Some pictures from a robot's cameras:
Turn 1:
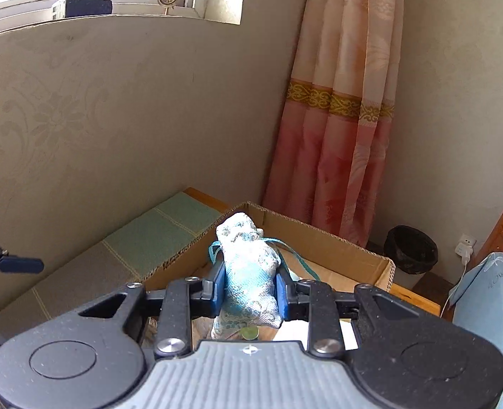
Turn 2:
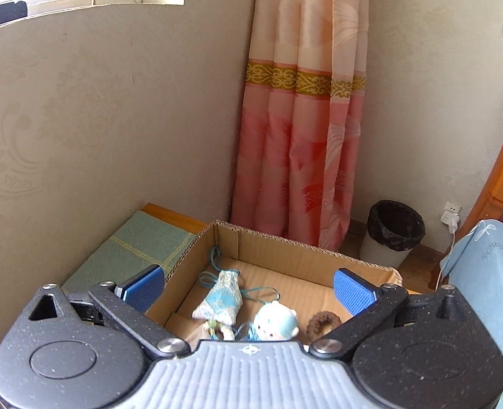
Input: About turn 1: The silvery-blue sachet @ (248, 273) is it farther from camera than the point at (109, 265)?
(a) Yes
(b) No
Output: b
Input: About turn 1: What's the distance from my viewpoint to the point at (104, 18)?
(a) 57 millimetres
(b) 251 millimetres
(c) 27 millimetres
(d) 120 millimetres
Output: b
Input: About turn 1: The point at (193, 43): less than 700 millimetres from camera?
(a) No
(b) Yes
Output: b
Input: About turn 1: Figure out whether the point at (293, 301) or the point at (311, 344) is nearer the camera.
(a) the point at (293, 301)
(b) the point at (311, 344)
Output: b
